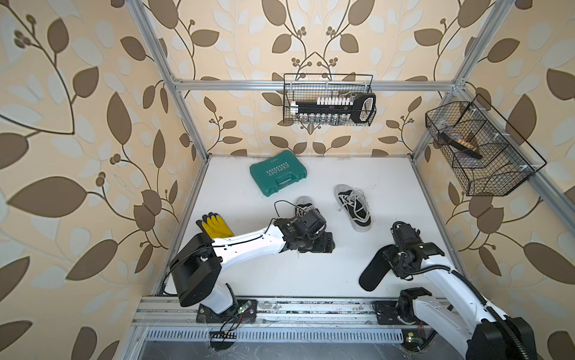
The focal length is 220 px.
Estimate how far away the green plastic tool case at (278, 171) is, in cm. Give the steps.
True size ≈ 18.9 cm
Endpoints: (271, 155), (286, 187)
Size in the image = √((286 - 271)² + (187 - 155)²) = 35 px
Distance from the camera = focal length · true size / size in the image = 220 · 18.9 / 35 = 118.8 cm
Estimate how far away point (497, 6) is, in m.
0.726
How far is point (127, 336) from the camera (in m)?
0.717
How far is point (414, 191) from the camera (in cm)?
109.4
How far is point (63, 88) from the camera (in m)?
0.522
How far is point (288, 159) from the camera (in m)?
1.155
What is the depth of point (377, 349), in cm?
69.2
